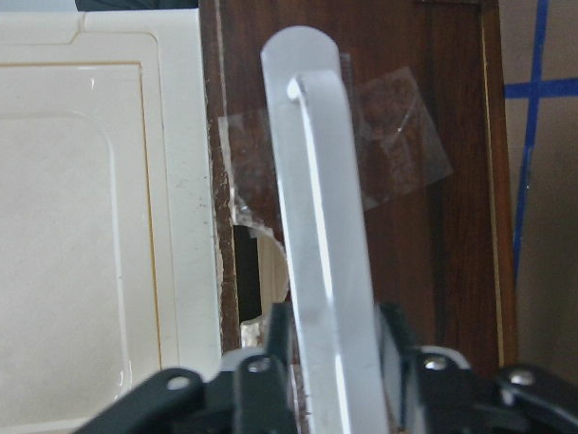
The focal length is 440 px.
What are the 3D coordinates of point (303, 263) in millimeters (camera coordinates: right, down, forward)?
(5, 17, 160)

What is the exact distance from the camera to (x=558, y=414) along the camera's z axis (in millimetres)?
89

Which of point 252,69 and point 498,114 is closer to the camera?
point 252,69

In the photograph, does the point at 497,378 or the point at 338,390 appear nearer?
the point at 497,378

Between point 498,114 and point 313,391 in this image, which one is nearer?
point 313,391

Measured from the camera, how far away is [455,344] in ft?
1.002

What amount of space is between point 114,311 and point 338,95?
8.49 inches

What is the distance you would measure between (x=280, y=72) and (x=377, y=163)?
5.80 inches

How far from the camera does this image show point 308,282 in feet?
0.520

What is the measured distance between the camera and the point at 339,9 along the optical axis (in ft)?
0.961

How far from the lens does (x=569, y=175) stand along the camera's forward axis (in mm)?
252

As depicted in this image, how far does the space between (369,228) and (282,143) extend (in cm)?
15.1

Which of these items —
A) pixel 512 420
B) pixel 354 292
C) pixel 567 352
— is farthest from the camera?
pixel 567 352

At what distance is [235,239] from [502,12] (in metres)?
0.239

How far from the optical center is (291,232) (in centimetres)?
16.2

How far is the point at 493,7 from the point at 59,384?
0.383 metres

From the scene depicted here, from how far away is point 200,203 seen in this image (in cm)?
28.9

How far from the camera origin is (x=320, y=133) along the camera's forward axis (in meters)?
0.149

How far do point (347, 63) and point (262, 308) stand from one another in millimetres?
171

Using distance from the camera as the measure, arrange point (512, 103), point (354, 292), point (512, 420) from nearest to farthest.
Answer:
point (512, 420) → point (354, 292) → point (512, 103)

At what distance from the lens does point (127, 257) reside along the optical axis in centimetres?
28.8

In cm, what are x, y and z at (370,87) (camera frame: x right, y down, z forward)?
(5.5, -8.7, 29.6)

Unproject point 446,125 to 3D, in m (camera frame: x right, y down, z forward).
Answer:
(0.108, -0.063, 0.302)
